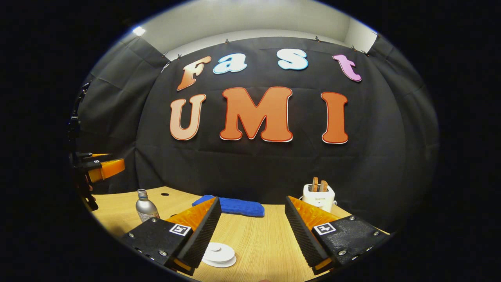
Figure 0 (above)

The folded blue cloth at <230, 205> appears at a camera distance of 58 centimeters.
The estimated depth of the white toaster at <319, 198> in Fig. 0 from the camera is 36 centimeters.
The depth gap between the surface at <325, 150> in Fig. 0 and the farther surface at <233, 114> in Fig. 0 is 13 centimeters.
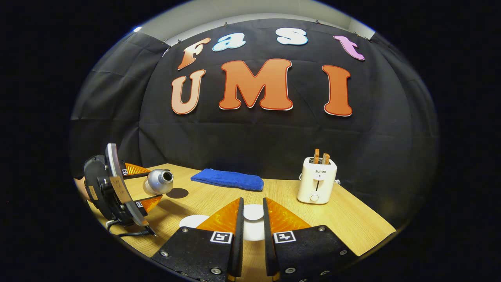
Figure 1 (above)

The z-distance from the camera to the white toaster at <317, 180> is 36 centimeters.
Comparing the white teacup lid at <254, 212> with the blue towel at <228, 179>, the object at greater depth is the blue towel.
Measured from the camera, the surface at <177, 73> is 74 centimeters away.
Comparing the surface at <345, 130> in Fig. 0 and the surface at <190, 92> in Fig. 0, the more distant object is the surface at <190, 92> in Fig. 0.
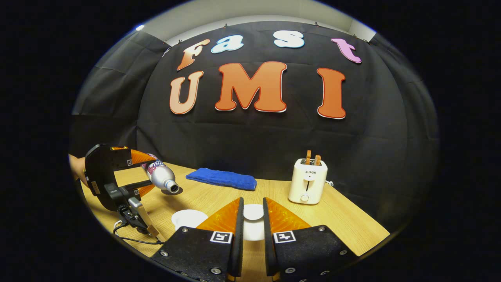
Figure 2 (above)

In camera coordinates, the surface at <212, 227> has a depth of 8 centimeters.
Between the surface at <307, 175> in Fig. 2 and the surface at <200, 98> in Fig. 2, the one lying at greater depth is the surface at <200, 98> in Fig. 2.
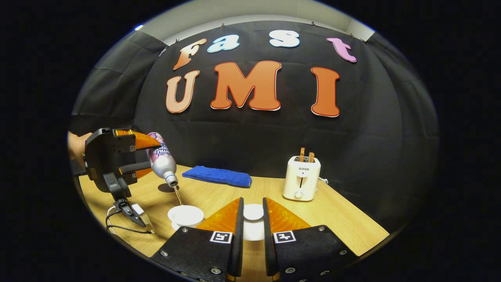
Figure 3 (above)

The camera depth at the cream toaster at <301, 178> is 39 centimeters.
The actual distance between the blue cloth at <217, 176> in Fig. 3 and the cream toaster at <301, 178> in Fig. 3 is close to 43 centimeters.
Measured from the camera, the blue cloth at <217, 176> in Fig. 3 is 64 centimeters away.
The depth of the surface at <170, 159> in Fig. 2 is 85 centimeters.
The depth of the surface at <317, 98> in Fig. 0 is 55 centimeters.
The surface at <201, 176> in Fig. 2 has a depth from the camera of 63 centimeters.
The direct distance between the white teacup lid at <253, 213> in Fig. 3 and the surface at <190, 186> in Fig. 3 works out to 51 centimeters.
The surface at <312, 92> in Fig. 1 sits 50 centimeters from the camera.
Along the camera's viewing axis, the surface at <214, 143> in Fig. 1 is 72 centimeters out.
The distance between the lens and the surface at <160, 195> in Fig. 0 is 59 centimeters.
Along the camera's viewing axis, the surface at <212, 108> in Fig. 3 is 68 centimeters out.
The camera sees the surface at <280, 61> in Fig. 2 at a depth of 54 centimeters.
